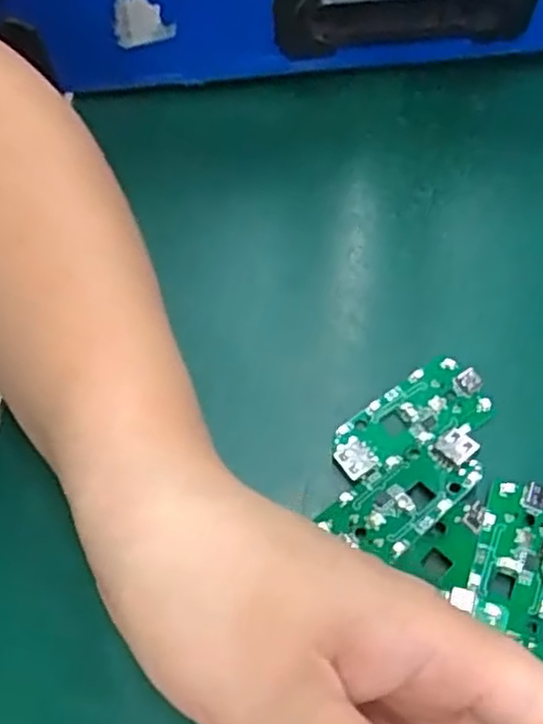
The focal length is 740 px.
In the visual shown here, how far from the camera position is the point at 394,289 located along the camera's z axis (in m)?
0.305

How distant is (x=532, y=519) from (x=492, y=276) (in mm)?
107

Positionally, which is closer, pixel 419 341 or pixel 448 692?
pixel 448 692

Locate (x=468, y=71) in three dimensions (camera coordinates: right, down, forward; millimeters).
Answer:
(91, -128, 353)

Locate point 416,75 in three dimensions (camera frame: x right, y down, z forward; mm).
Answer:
(67, -126, 352)

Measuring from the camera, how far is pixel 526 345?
0.288 m

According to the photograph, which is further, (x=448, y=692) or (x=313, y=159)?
(x=313, y=159)

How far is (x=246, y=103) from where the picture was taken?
35.6 centimetres

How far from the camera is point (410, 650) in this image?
5.43 inches

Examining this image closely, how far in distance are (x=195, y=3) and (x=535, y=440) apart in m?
0.215

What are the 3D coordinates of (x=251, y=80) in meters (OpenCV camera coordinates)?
(-0.007, -0.121, 0.353)

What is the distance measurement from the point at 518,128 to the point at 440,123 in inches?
1.37

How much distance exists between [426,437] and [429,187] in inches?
4.62

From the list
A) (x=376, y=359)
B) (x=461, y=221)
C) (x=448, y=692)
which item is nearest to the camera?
(x=448, y=692)

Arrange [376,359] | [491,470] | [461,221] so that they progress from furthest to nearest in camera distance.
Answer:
[461,221] > [376,359] > [491,470]

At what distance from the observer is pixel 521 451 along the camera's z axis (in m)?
0.262

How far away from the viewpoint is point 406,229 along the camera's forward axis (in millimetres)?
319

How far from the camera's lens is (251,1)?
1.047 feet

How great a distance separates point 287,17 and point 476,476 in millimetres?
203

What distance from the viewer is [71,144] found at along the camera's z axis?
0.257m

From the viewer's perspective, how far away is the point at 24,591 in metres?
0.259

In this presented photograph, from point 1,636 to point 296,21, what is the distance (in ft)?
0.874
